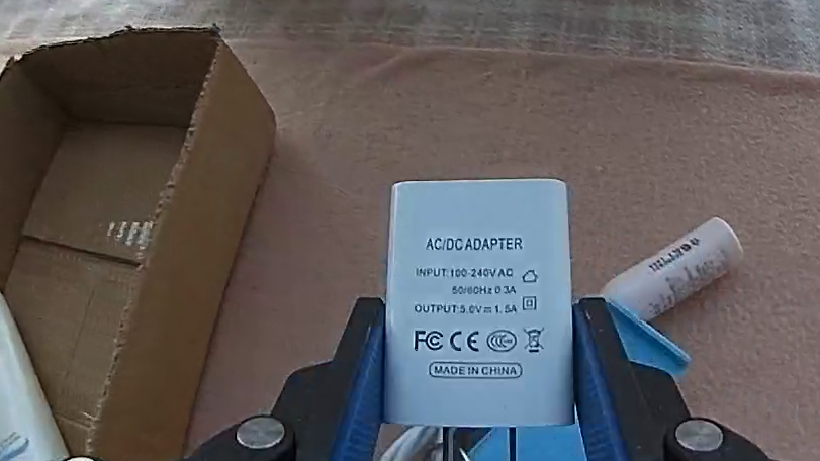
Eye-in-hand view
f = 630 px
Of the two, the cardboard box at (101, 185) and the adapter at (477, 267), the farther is the cardboard box.
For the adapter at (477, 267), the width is 32 mm.
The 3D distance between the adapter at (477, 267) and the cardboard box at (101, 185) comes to 274 mm.
